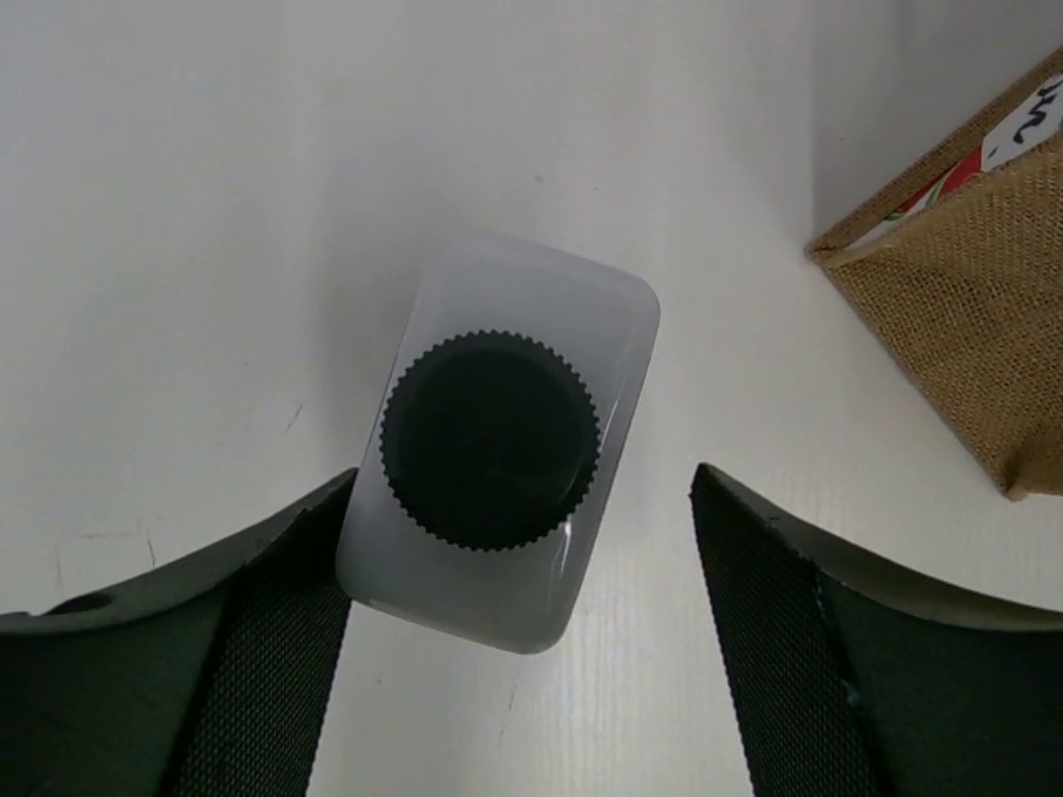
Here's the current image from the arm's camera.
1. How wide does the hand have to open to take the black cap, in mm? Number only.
33
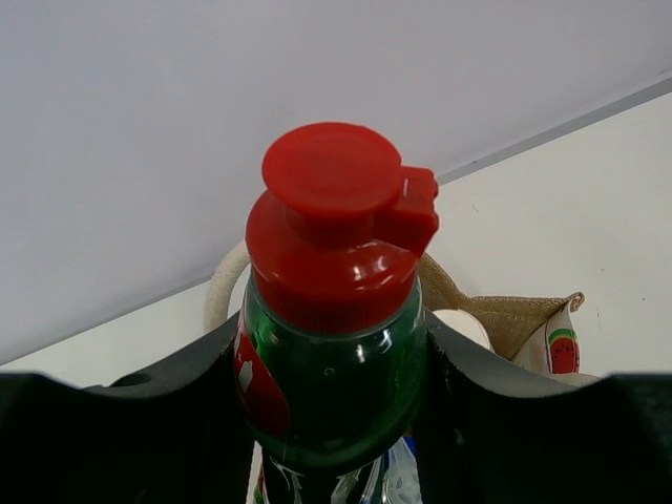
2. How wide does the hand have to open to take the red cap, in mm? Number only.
36
